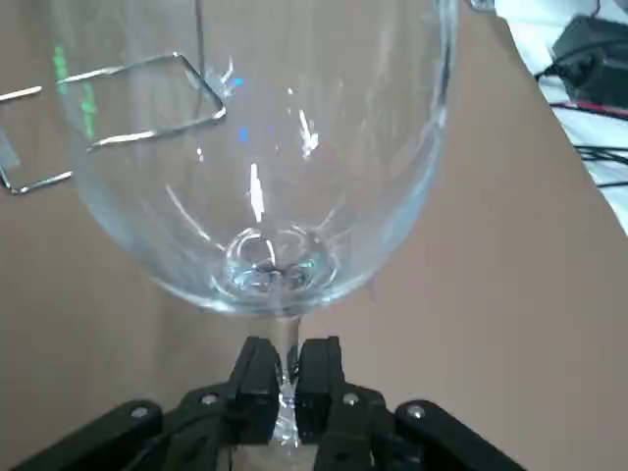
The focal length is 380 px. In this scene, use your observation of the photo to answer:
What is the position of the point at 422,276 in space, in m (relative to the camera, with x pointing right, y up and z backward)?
(0.091, -0.032, -0.328)

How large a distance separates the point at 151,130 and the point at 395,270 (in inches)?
9.91

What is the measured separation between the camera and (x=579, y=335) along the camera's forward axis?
1.052ft

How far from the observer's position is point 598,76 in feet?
1.609

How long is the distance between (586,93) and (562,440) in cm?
45.4

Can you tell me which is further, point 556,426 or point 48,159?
point 48,159

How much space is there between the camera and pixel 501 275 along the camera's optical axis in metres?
0.341

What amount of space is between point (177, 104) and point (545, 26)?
62.8 cm

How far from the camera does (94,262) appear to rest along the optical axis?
11.33 inches

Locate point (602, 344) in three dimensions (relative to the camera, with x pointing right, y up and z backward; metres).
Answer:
(0.242, -0.089, -0.319)

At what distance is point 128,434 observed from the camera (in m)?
0.088

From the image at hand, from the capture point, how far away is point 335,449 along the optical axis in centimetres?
8.2

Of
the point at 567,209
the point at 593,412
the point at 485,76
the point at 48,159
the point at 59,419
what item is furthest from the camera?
the point at 485,76

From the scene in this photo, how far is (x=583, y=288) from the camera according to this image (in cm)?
34.7

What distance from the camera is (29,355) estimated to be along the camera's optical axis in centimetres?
24.8

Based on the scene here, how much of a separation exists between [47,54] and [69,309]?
294 mm

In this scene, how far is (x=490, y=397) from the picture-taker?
28.1 cm

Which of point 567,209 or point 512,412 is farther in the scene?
point 567,209

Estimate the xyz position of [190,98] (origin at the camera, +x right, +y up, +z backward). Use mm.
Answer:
(-123, 138, -368)

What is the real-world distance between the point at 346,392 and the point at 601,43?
61.2 centimetres

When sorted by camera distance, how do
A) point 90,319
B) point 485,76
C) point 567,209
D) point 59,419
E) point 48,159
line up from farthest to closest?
point 485,76 > point 567,209 > point 48,159 > point 90,319 > point 59,419

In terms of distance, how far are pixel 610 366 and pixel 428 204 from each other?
0.202m
